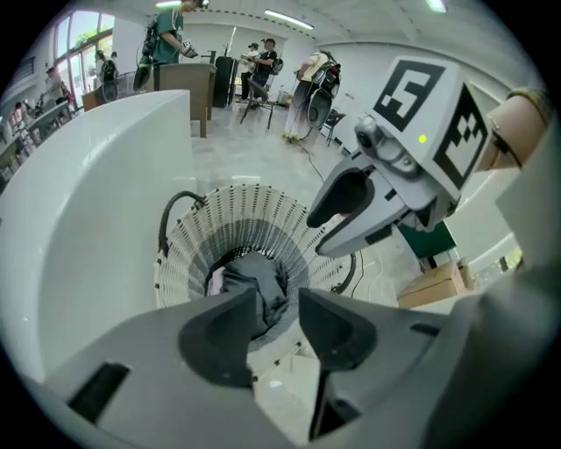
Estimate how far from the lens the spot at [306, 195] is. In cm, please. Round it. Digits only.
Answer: 106
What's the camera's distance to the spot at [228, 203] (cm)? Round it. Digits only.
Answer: 35
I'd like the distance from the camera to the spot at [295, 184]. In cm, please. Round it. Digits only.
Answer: 111
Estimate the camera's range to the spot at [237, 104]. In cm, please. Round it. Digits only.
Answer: 260
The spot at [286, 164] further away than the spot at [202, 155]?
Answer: yes
